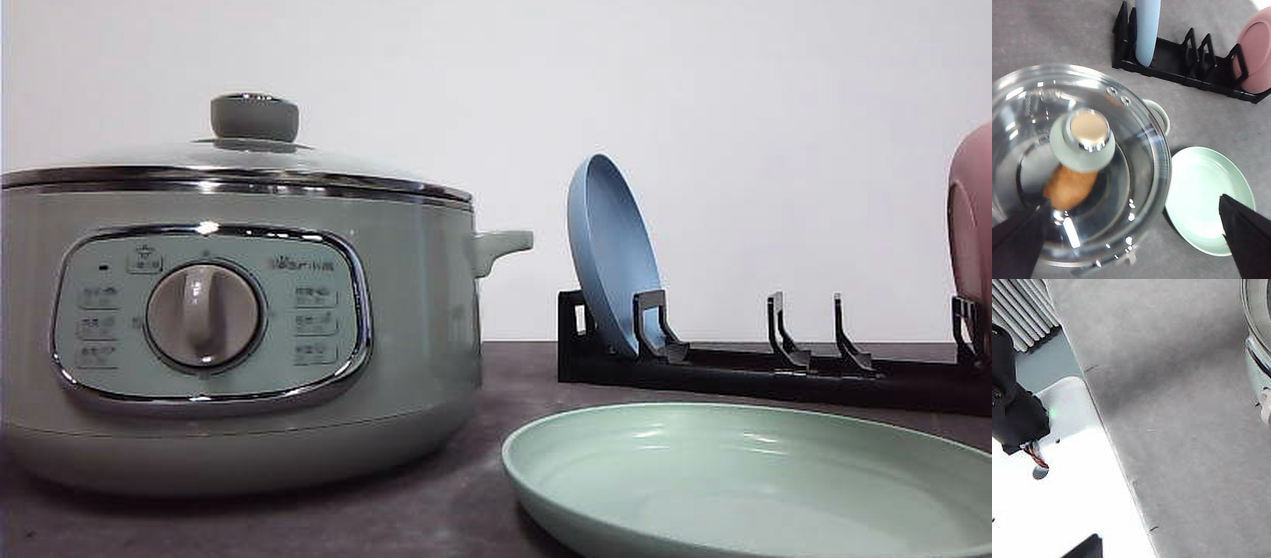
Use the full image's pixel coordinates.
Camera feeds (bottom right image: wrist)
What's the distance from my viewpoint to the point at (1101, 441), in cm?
Maybe 52.7 cm.
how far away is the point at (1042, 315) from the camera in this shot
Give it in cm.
Estimated at 178.5 cm.
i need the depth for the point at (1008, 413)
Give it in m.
I'd say 0.514 m.
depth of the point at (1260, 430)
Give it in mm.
Close to 456 mm.
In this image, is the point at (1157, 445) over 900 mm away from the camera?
No
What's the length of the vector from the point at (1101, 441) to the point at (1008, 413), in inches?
Best guess: 3.8 in.
